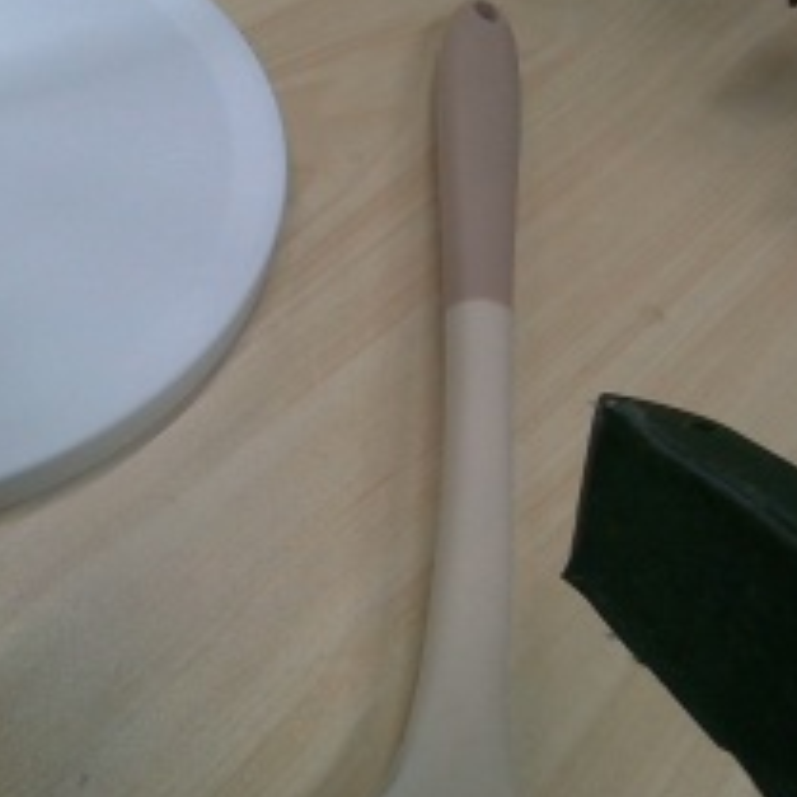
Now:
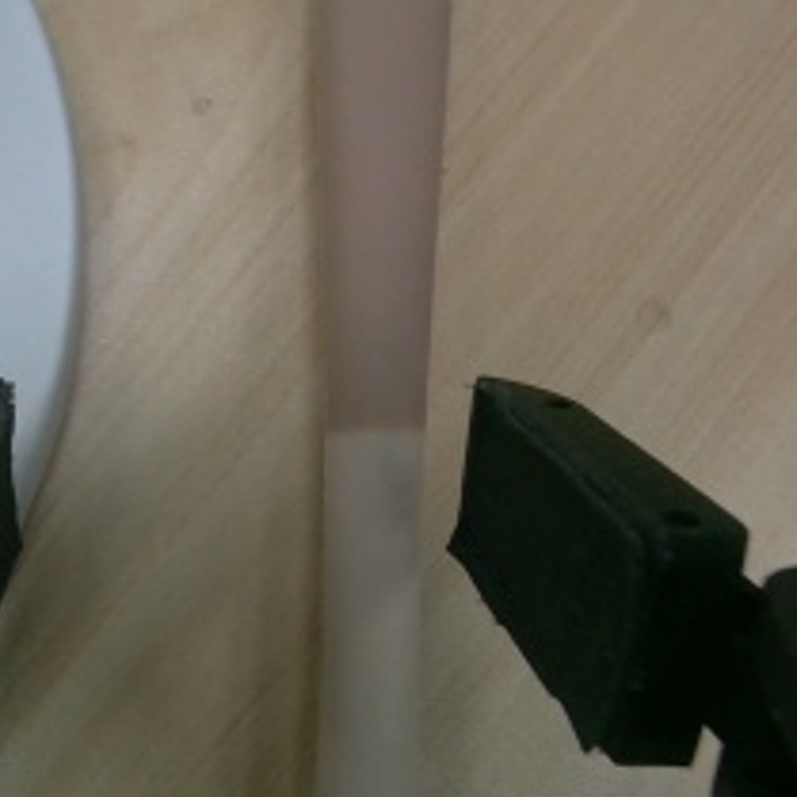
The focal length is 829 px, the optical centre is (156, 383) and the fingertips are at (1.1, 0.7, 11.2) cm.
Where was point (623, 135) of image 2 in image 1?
[627, 216]
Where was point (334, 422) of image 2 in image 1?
[455, 298]
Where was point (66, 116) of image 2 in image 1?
[281, 132]
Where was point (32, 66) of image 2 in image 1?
[264, 105]
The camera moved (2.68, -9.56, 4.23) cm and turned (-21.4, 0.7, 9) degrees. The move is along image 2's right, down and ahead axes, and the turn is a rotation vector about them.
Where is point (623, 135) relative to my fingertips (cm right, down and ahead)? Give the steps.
Match in image 1: (627, 216)
Lens distortion: small
Without the rotation = (627, 216) rotated by (21.4, -0.7, -9) degrees = (635, -238)
Parallax in y = -238 - 135 = -373 px
Pixels from centre = -238 - 383 = -621 px
Depth = (focal length × move down - pixels from centre × move ahead) / parallax = (829 × (-9.56) - (-621) × 4.23) / (-373) = (-7925.24 - (-2626.83)) / (-373) = -5298.41 / (-373) = 14.2 cm
Right of the camera = (x - centre x) × depth / focal length = (623 - 156) × 14.2 / 829 = 8.0 cm
Down from the camera = (y - centre y) × depth / focal length = (135 - 383) × 14.2 / 829 = -4.2 cm
From the fingertips = (right, down, depth) - fingertips = (8.0, -4.2, 14.2) - (1.1, 0.7, 11.2) = (6.9, -4.9, 3.0) cm
Between the fingers? no
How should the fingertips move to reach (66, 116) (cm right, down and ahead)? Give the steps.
Match in image 1: (281, 132)
Lens distortion: small
Without the rotation = (281, 132) rotated by (21.4, -0.7, -9) degrees = (219, -290)
Parallax in y = -290 - 116 = -406 px
Pixels from centre = -290 - 383 = -673 px
Depth = (focal length × move down - pixels from centre × move ahead) / parallax = (829 × (-9.56) - (-673) × 4.23) / (-406) = (-7925.24 - (-2846.79)) / (-406) = -5078.45 / (-406) = 12.5 cm
Right of the camera = (x - centre x) × depth / focal length = (66 - 156) × 12.5 / 829 = -1.4 cm
Down from the camera = (y - centre y) × depth / focal length = (116 - 383) × 12.5 / 829 = -4.0 cm
From the fingertips = (right, down, depth) - fingertips = (-1.4, -4.0, 12.5) - (1.1, 0.7, 11.2) = (-2.5, -4.7, 1.3) cm
Between the fingers? no
